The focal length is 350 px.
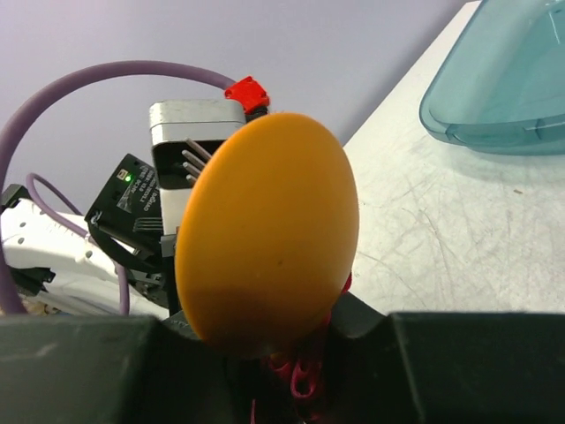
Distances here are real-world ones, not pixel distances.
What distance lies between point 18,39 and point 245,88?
570mm

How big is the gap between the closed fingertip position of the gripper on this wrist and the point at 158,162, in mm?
65

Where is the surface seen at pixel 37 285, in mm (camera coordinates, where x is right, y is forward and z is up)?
(-292, 412, -90)

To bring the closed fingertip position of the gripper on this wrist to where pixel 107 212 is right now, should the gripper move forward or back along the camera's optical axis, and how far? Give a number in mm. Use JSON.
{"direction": "forward", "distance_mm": 77}

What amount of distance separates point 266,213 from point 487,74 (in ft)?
2.06

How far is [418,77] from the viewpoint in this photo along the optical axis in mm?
699

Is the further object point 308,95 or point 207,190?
point 308,95

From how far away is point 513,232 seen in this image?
38.3 centimetres

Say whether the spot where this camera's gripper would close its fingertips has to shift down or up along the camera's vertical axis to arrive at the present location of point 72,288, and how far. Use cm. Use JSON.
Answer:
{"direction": "down", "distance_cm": 7.6}

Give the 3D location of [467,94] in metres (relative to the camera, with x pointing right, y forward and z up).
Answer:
(0.296, 0.547, 0.184)

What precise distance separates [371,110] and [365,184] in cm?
24.3

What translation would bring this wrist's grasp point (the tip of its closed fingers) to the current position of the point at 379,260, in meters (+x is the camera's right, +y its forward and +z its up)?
(0.145, 0.353, -0.053)

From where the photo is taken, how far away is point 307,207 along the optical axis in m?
0.08

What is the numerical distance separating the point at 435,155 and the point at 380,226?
5.55 inches

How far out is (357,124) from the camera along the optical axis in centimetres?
78.4

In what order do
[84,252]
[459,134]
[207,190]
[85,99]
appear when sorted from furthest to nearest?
[85,99]
[459,134]
[84,252]
[207,190]

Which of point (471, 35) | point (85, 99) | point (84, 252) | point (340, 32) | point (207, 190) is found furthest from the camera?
point (340, 32)

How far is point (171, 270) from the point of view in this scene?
17.5 cm

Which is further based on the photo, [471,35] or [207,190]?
[471,35]

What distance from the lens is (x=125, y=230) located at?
22.9cm

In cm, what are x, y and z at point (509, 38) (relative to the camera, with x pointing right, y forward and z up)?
(37.5, 56.3, 28.2)

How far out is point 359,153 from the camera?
69.9cm

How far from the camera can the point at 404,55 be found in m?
0.75

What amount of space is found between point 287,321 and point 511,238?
0.40 m

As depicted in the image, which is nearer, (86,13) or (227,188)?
(227,188)

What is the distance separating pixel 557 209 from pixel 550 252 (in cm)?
5.1

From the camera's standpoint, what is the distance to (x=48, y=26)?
1.772 ft
